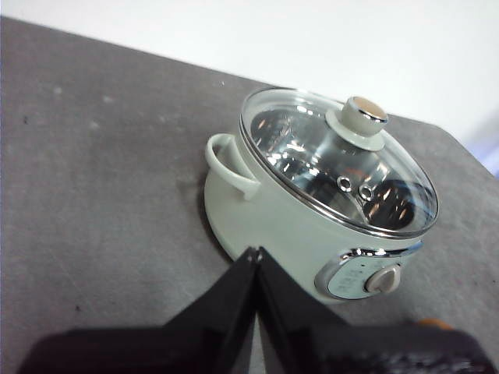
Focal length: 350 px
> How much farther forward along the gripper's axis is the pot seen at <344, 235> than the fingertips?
16.4 centimetres
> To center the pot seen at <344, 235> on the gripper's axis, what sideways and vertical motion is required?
right 7.4 centimetres, then down 7.4 centimetres
